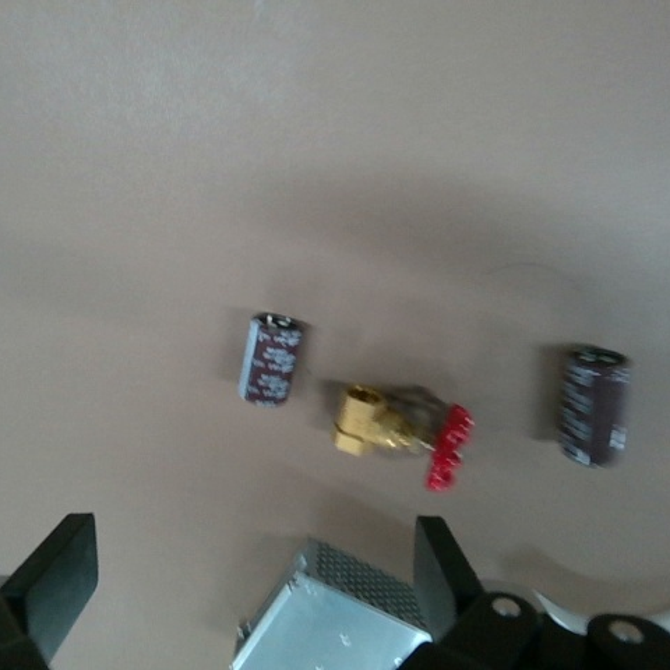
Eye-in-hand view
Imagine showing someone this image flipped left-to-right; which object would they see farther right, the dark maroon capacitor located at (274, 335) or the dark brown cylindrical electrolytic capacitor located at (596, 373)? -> The dark maroon capacitor.
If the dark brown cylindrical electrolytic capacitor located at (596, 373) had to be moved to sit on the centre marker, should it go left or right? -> Left.
